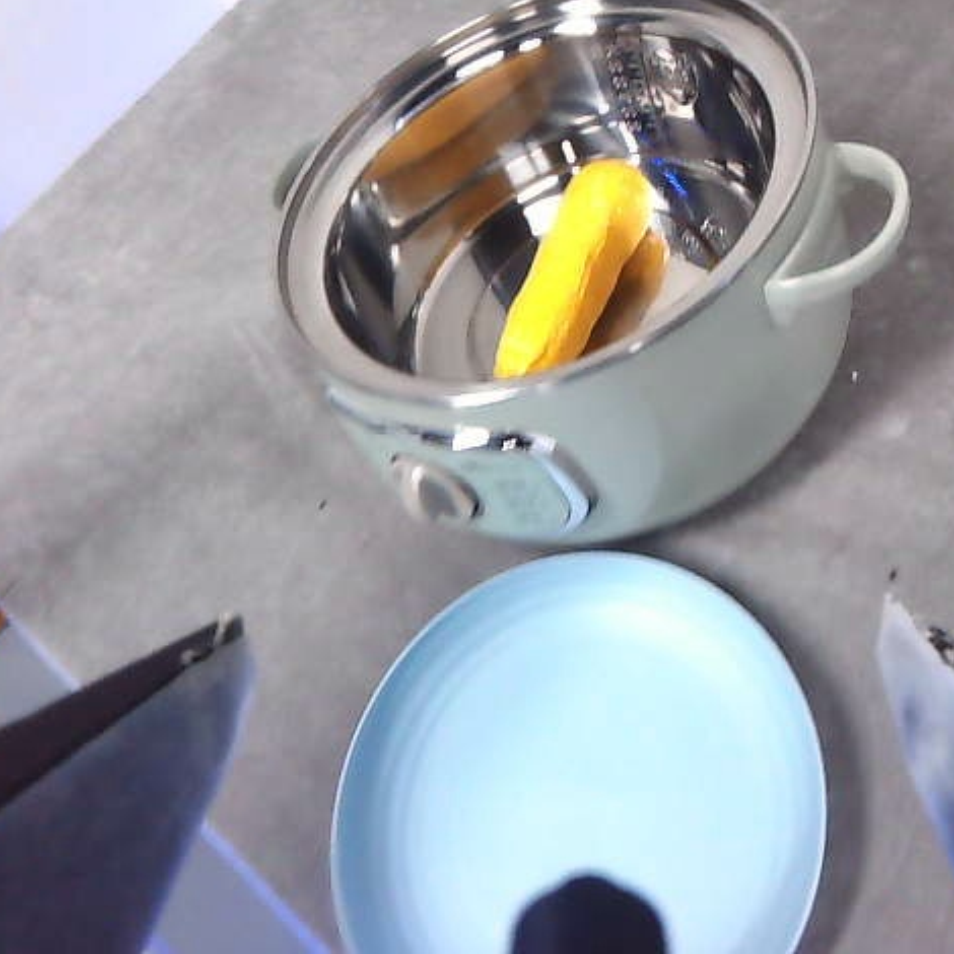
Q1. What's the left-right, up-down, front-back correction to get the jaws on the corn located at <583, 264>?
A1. 0.5 centimetres right; 0.7 centimetres up; 30.4 centimetres forward

